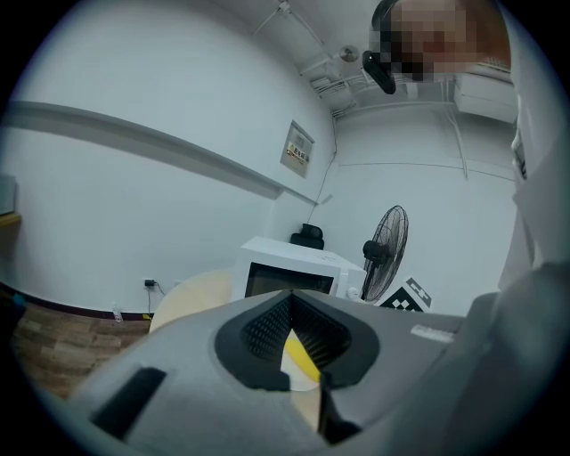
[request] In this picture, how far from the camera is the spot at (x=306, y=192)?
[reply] Its depth is about 164.2 centimeters.
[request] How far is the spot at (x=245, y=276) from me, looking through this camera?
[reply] It's about 38.3 centimeters away.
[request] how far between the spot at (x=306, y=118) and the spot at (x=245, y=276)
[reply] Around 182.7 centimeters, point to point.
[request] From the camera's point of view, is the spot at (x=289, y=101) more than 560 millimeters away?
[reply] Yes.
